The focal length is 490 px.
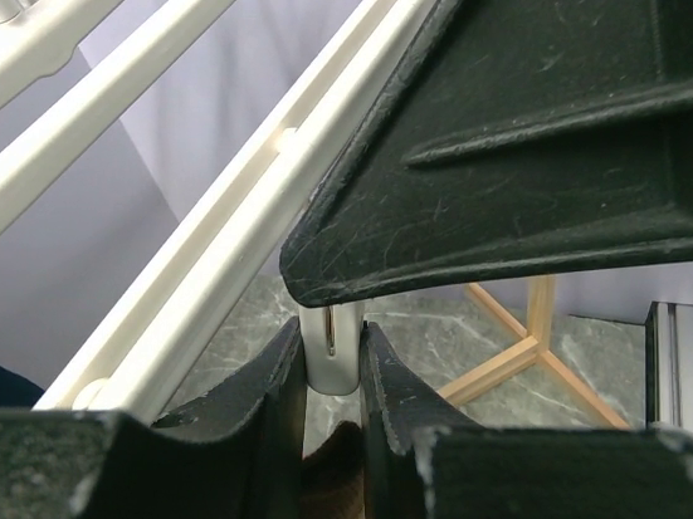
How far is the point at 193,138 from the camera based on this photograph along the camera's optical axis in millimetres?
695

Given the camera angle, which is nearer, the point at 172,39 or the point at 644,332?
the point at 172,39

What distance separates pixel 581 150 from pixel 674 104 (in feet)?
0.049

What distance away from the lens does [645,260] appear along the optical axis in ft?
0.257

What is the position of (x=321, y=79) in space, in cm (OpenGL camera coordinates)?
(-0.6, 4.6, -12.7)

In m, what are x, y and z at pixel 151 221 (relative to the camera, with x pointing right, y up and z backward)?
(-0.312, 0.060, -0.794)

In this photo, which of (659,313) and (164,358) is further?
(659,313)

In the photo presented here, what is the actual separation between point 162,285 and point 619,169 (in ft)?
0.284

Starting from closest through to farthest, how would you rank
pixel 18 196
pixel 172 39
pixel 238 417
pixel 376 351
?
pixel 238 417, pixel 376 351, pixel 18 196, pixel 172 39

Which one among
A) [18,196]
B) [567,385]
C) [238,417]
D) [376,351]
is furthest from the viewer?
[567,385]

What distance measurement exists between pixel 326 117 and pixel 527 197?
0.176 feet

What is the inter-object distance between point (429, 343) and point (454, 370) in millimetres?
52

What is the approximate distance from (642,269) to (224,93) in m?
0.542

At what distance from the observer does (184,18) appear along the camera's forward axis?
7.28 inches

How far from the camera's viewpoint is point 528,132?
8.1cm

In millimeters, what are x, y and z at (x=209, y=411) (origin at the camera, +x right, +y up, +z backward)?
(-22, -25, -79)

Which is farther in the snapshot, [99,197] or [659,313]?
[99,197]

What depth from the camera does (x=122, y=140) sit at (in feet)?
2.408

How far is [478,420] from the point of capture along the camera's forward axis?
1.723 feet

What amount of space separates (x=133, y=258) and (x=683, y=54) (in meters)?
0.796

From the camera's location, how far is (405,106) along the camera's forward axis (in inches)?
3.46

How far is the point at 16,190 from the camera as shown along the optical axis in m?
0.148

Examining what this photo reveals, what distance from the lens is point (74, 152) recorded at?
16.2 cm
